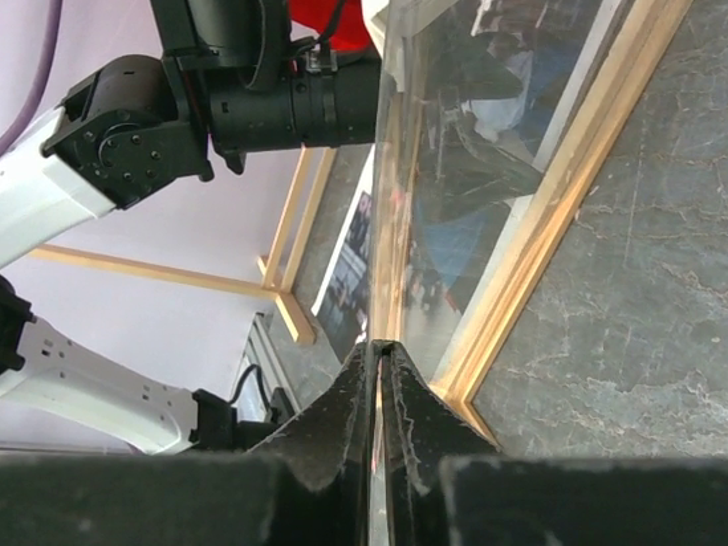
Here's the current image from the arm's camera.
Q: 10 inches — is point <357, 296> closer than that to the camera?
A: No
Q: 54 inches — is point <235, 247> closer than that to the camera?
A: Yes
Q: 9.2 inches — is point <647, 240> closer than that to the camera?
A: No
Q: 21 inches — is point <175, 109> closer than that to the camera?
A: Yes
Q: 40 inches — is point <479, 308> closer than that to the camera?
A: Yes
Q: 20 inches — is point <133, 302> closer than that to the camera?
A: No
